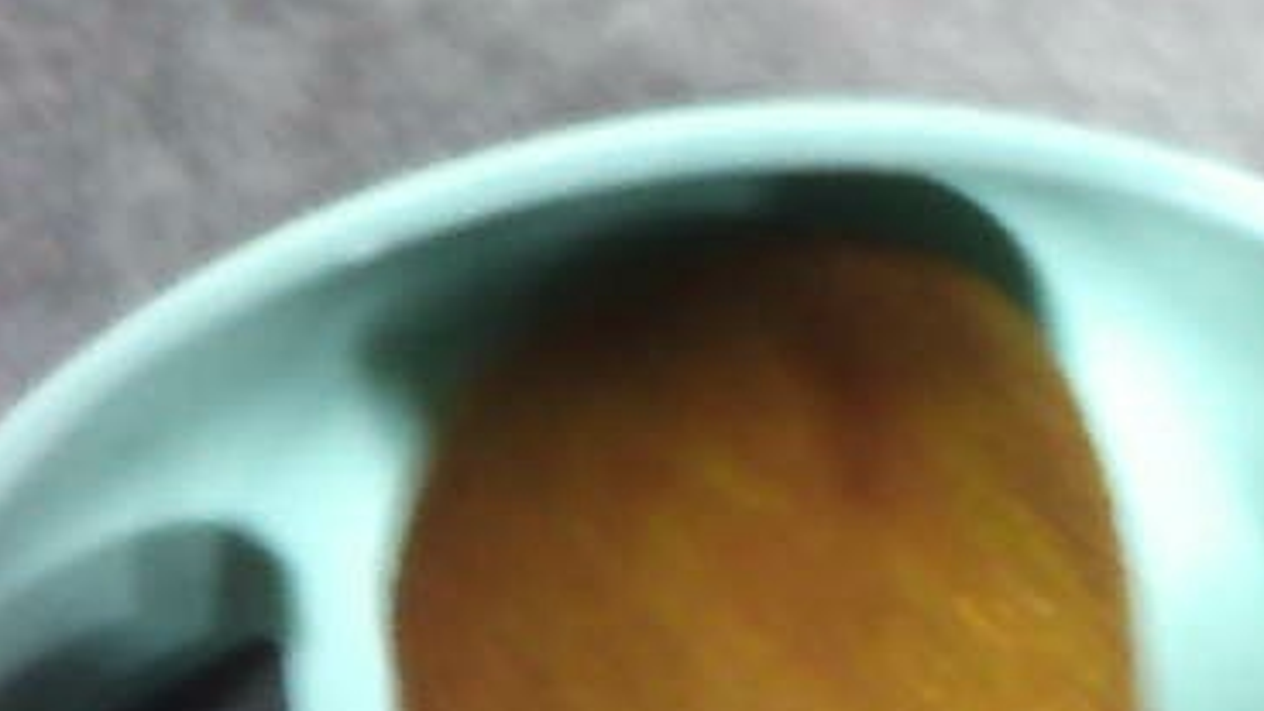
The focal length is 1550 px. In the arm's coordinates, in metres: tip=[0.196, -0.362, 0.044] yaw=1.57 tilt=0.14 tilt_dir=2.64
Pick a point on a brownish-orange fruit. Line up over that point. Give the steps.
Brownish-orange fruit: at (764, 595)
Where the gripper would land: (853, 672)
Gap right in the picture ≈ -0.007 m
Gap up in the picture ≈ 0.016 m
Picture right, in the arm's axes = (cos(yaw), sin(yaw)) = (cos(1.57), sin(1.57)) = (0.001, 1.000)
Picture up, in the arm's axes = (-sin(yaw), cos(yaw)) = (-1.000, 0.001)
Move = gap right * picture right + gap up * picture up = -0.007 * (0.001, 1.000) + 0.016 * (-1.000, 0.001) = (-0.016, -0.007) m
Target = tip + move = (0.196, -0.362) + (-0.016, -0.007) = (0.180, -0.369) m
Length of the move = sqrt((-0.016)^2 + (-0.007)^2) = 0.017 m
Lined up already (within 0.02 m)? 0.017 < 0.02, so yes
